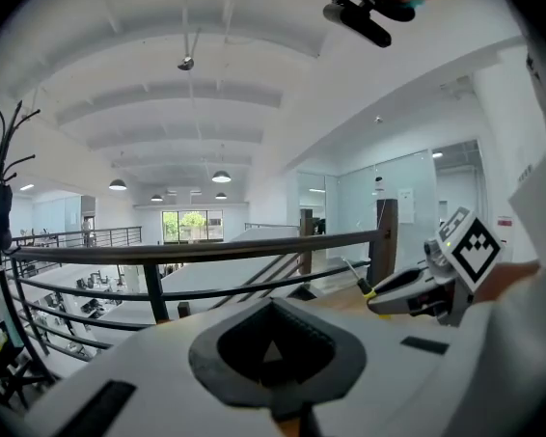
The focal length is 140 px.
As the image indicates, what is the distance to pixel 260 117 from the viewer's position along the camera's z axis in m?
3.487

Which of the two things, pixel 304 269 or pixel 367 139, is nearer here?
pixel 304 269

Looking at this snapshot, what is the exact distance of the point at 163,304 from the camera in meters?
0.525

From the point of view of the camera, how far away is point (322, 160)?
3.864 metres

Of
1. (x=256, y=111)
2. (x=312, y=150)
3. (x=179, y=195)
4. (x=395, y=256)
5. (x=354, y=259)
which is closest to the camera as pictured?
(x=395, y=256)

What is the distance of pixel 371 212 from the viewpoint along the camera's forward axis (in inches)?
124.42

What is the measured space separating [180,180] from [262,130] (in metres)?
3.998

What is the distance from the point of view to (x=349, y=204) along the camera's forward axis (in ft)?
12.481

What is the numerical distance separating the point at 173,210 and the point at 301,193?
511.3 cm

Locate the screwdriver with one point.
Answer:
(360,279)

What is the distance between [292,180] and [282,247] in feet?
10.320

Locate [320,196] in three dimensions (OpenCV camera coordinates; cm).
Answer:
(141.0, -66.1, 419.2)

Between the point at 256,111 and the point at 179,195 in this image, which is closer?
the point at 256,111

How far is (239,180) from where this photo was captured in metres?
6.303

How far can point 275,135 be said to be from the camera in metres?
3.315

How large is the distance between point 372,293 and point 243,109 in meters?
4.181

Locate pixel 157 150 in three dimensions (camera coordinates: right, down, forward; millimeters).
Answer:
(-3973, -2383, 4018)

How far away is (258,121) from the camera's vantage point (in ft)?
11.965
